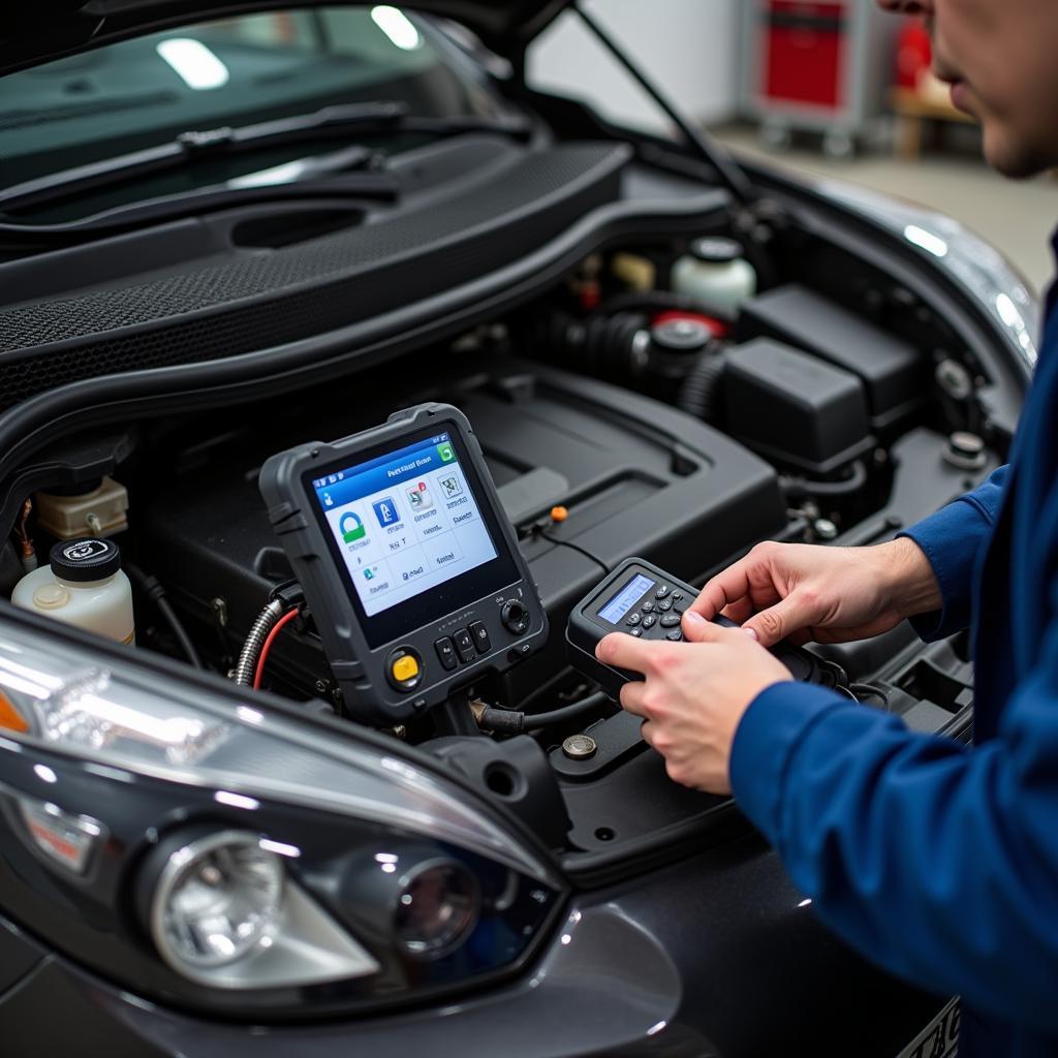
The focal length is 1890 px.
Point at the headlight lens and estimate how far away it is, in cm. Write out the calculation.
Location: (217, 900)
Opposite edges: (169, 961), (260, 846)
Size in the image = sqrt((260 - 169)**2 + (961 - 846)**2) = 147 px
Real size ~ 8.8 cm
Distance = focal length * real size / size in the image = 1890 * 8.8 / 147 = 113.1 cm
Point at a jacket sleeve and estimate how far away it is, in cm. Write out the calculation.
Location: (957, 552)
Opposite edges: (929, 641), (1001, 467)
Size in the image = sqrt((1001 - 929)**2 + (641 - 467)**2) = 188 px
Real size ~ 13.4 cm
Distance = focal length * real size / size in the image = 1890 * 13.4 / 188 = 134.7 cm
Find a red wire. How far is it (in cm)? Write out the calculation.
Location: (269, 646)
Opposite edges: (254, 689), (296, 607)
Size in the image = sqrt((296 - 254)**2 + (689 - 607)**2) = 92 px
Real size ~ 6.6 cm
Distance = focal length * real size / size in the image = 1890 * 6.6 / 92 = 135.6 cm
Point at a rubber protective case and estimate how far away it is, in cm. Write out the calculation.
Location: (336, 595)
Opposite edges: (322, 442), (456, 690)
Size in the image = sqrt((456 - 322)**2 + (690 - 442)**2) = 282 px
Real size ~ 19.2 cm
Distance = focal length * real size / size in the image = 1890 * 19.2 / 282 = 128.7 cm
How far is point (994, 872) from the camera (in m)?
1.004
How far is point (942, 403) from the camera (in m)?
1.875
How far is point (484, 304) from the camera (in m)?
1.663
